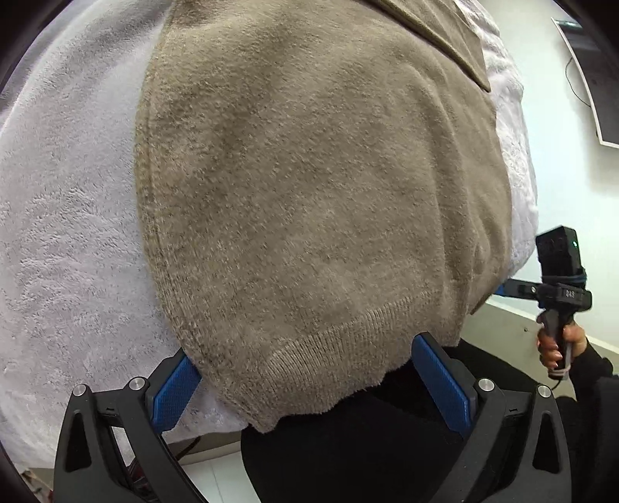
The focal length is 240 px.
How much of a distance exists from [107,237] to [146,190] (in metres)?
0.038

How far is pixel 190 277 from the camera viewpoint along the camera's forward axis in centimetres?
9.6

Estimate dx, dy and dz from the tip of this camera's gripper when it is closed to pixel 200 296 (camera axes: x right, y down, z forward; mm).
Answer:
(-48, -19, -32)

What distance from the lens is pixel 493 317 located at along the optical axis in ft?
3.955

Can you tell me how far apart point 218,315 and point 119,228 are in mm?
69

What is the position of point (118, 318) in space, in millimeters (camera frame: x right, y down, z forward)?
(-100, 30, 94)

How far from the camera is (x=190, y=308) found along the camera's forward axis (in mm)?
95

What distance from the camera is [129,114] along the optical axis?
8.2cm

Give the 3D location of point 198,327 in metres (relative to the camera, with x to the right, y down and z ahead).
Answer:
(-0.050, 0.029, 0.097)

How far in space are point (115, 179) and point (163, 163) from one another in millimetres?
37

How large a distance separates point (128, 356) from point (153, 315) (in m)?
0.031

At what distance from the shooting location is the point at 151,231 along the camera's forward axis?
8.6cm

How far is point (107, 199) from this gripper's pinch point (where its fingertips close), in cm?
13.0

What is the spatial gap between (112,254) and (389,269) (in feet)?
0.507

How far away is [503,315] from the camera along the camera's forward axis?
1.137m

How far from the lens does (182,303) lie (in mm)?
93

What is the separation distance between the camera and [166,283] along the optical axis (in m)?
0.090

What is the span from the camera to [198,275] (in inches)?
3.85

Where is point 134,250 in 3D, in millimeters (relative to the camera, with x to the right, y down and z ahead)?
(-88, -6, 97)

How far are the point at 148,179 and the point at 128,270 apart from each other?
0.158ft
